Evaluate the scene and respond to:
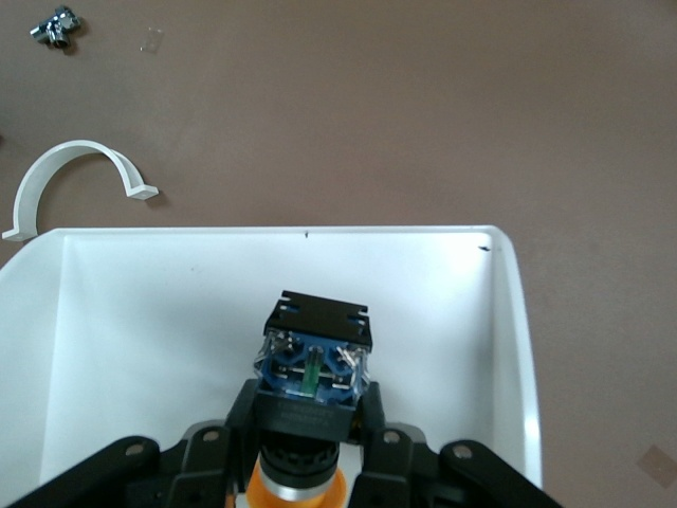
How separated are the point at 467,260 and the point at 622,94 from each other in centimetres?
33.0

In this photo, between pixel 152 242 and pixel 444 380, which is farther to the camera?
pixel 152 242

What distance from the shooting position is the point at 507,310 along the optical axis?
0.190m

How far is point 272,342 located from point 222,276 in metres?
0.097

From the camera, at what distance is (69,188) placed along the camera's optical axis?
0.504 m

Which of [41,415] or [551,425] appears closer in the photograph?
[41,415]

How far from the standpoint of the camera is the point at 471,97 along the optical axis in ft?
1.384

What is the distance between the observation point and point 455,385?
0.677 ft

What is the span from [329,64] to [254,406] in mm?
413

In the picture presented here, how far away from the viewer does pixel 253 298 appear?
22.4 cm

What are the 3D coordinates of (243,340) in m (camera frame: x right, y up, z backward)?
(-0.054, -0.047, -0.228)

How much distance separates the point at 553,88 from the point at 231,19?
14.61 inches

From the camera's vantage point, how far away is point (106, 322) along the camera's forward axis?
24.7 cm

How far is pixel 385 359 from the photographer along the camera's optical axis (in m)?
0.212

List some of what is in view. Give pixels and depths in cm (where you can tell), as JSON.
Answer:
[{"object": "yellow-orange cap", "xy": [307, 502]}, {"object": "drawer floor", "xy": [159, 349], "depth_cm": 24.3}]

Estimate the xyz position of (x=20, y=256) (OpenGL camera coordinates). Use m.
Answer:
(-0.183, -0.001, -0.231)

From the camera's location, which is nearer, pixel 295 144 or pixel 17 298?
pixel 17 298

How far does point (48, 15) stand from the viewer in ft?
1.758
